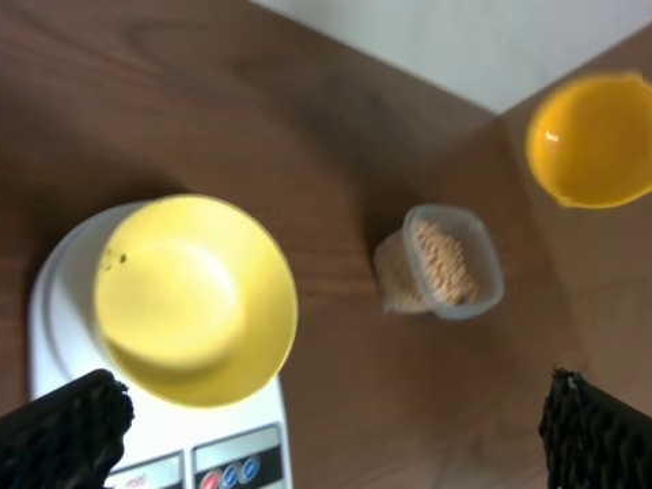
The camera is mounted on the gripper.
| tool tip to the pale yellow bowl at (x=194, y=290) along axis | 0.172 meters. |
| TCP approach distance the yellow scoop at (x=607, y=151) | 0.162 meters. |
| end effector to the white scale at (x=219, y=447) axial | 0.125 meters. |
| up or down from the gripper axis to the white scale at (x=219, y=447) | Down. |
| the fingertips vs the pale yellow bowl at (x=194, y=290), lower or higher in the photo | Lower. |
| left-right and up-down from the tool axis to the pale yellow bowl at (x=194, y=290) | 0.094 meters left; 0.079 meters down. |
